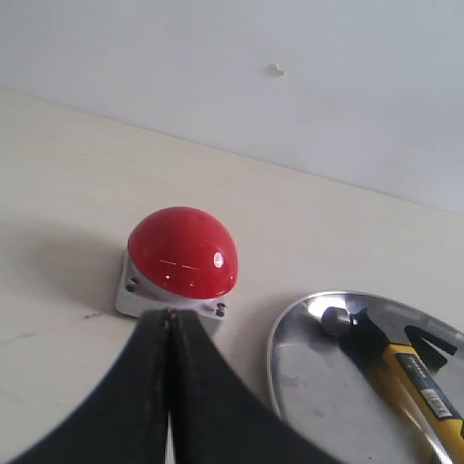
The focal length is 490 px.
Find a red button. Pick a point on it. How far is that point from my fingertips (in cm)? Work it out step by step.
Where the fingertips would meet: at (172, 345), depth: about 12.0 cm
Red button: at (182, 252), depth: about 34.9 cm
Ahead = object depth - fingertip depth = 34.9 - 12.0 = 22.9 cm
Right of the fingertips: about 1.1 cm
Down from the fingertips: about -0.5 cm
Total distance = sqrt(ahead^2 + right^2 + down^2) = sqrt(22.9^2 + 1.1^2 + (-0.5)^2) = 22.9 cm
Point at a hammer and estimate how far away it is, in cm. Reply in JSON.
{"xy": [406, 371], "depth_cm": 37.2}
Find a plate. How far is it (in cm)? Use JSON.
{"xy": [307, 386], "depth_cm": 36.6}
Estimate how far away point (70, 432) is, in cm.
6.7
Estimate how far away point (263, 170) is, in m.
0.67
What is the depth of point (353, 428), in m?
0.35
